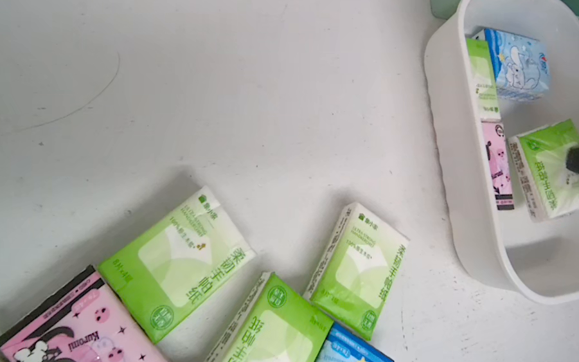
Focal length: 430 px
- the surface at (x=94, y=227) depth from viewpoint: 0.28 metres.
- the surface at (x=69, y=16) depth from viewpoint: 0.29 metres.
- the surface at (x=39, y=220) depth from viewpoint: 0.27 metres.
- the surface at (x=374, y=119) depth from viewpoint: 0.36 metres.
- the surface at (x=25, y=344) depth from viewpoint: 0.24 metres.
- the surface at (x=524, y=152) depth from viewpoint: 0.35 metres.
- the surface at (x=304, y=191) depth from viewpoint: 0.33 metres.
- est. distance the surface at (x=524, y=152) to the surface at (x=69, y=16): 0.36 metres.
